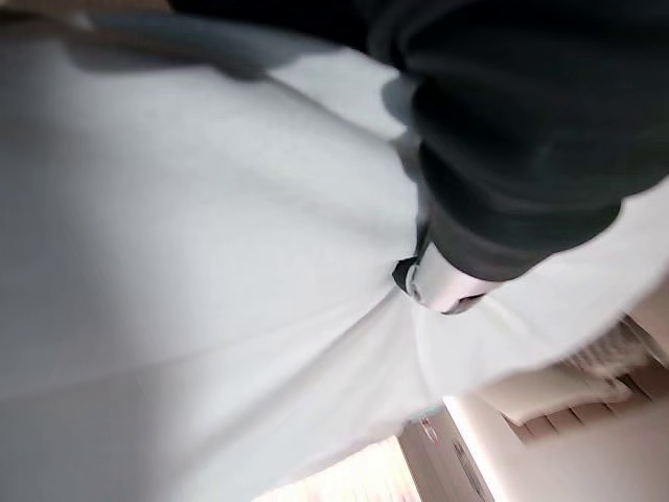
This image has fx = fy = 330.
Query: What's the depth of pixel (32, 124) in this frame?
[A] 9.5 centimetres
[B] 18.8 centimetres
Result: A
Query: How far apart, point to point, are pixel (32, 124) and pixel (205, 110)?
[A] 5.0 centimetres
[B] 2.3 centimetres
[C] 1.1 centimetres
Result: A
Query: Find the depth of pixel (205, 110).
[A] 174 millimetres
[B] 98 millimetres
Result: B
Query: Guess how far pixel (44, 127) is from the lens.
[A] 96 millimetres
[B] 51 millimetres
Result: A
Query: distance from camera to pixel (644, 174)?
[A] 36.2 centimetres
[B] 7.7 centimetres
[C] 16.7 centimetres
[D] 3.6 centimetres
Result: B
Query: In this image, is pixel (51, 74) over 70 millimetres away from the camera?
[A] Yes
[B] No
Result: A
